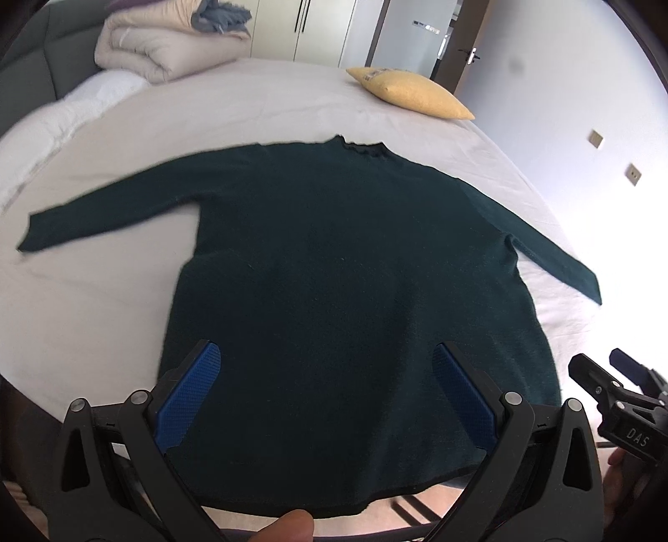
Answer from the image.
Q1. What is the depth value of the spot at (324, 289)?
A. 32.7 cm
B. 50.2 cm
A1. A. 32.7 cm

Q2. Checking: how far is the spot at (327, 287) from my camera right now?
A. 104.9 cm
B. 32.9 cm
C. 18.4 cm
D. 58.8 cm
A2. B. 32.9 cm

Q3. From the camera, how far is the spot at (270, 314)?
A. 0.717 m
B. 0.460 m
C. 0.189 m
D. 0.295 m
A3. D. 0.295 m

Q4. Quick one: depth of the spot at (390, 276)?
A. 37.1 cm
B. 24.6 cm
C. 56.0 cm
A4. A. 37.1 cm

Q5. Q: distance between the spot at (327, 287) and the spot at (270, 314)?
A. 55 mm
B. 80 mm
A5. B. 80 mm

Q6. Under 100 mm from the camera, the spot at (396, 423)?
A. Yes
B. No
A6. B. No

